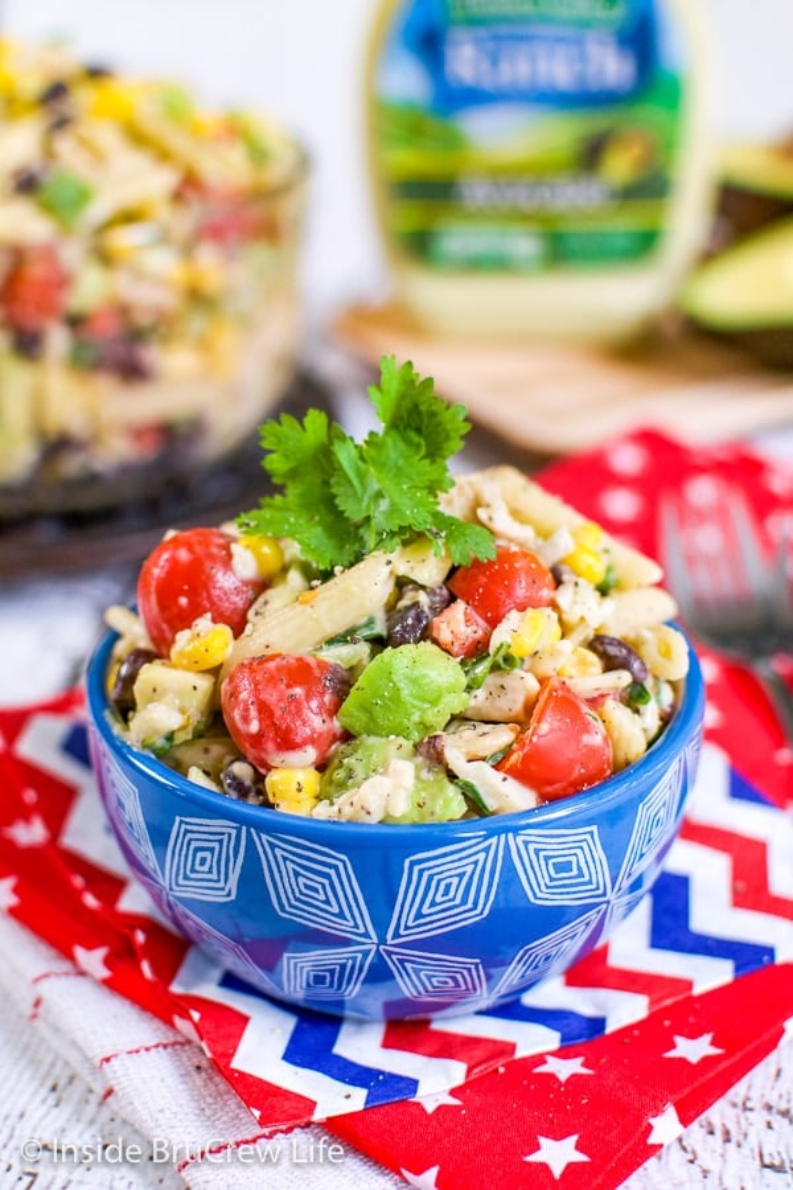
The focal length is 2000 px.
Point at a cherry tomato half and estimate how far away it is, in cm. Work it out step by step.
Location: (193, 586)
Edges: (140, 614), (233, 563)
Apparent span = √((233 − 140)² + (614 − 563)²) = 106 px
Physical span ≈ 2.2 cm
Distance from the camera = focal length × physical span ÷ apparent span = 2000 × 2.2 ÷ 106 = 41.5 cm
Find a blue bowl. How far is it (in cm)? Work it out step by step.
Location: (394, 878)
Edges: (135, 873), (653, 878)
Apparent span = √((653 − 135)² + (878 − 873)²) = 518 px
Physical span ≈ 10.0 cm
Distance from the camera = focal length × physical span ÷ apparent span = 2000 × 10.0 ÷ 518 = 38.6 cm
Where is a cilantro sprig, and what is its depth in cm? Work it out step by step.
Location: (368, 477)
Edges: (238, 520), (460, 448)
Apparent span = √((460 − 238)² + (520 − 448)²) = 233 px
Physical span ≈ 4.8 cm
Distance from the camera = focal length × physical span ÷ apparent span = 2000 × 4.8 ÷ 233 = 41.2 cm
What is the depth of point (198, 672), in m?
0.399
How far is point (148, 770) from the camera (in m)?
0.387
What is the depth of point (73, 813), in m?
0.469
